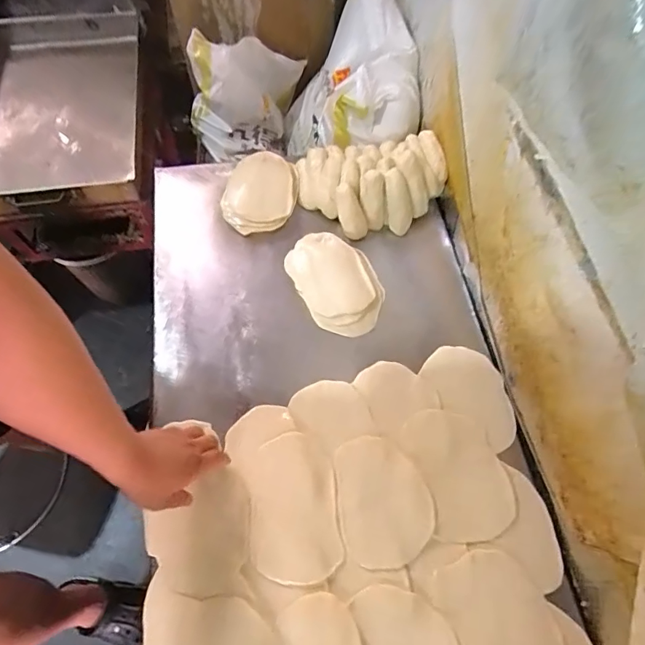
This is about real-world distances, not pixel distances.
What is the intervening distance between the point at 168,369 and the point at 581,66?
700 millimetres

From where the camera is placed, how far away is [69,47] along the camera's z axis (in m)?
1.172

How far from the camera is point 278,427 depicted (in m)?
0.735

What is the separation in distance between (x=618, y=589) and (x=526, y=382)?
296 millimetres

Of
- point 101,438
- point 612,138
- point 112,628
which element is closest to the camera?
point 612,138

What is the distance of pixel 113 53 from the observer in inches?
45.86

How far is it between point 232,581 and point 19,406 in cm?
39.1

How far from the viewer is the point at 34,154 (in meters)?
1.061

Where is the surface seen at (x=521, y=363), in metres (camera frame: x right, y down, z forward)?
(0.329, 0.068, 0.752)

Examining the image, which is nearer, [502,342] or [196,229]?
[502,342]

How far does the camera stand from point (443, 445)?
743 mm

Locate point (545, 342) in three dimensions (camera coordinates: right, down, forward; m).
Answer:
(0.331, 0.029, 0.678)

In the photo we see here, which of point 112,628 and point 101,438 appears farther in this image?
point 112,628

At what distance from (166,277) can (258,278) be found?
0.183 meters

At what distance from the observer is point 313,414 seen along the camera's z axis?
2.432 ft

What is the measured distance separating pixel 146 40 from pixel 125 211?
1023mm

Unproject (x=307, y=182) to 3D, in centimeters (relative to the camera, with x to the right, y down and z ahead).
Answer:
(-3.1, -29.4, 95.3)

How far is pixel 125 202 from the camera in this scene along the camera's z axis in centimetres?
100.0

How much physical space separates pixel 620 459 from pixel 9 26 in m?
1.612

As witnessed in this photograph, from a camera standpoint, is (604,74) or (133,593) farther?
(133,593)

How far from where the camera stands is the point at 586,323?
574 millimetres

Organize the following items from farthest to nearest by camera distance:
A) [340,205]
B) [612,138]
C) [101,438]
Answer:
[340,205] → [101,438] → [612,138]

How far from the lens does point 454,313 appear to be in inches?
34.27
